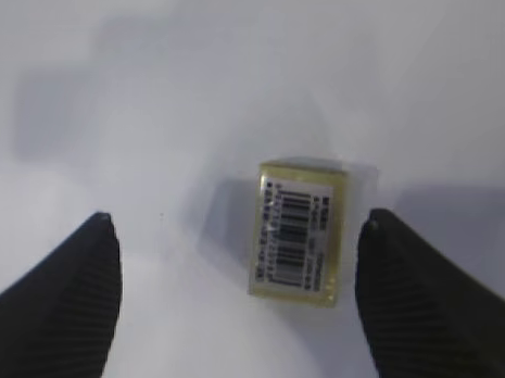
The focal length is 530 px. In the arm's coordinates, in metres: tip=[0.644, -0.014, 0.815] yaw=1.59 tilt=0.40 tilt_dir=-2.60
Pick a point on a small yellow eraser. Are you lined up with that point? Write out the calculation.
Small yellow eraser: at (297, 226)
Where the gripper would land: (248, 203)
Gap right in the picture ≈ 0.014 m
Gap up in the picture ≈ -0.001 m
Picture right, in the arm's axes = (cos(yaw), sin(yaw)) = (cos(1.59), sin(1.59)) = (-0.019, 1.000)
Picture up, in the arm's axes = (-sin(yaw), cos(yaw)) = (-1.000, -0.019)
Move = gap right × picture right + gap up × picture up = 0.014 × (-0.019, 1.000) + (-0.001) × (-1.000, -0.019) = (0.001, 0.014) m
New position = tip + move = (0.644, -0.014) + (0.001, 0.014) = (0.645, 0.000) m
Length of the move = √(0.001² + 0.014²) = 0.014 m
Lined up (within 0.02 m)? 0.014 < 0.02, so yes
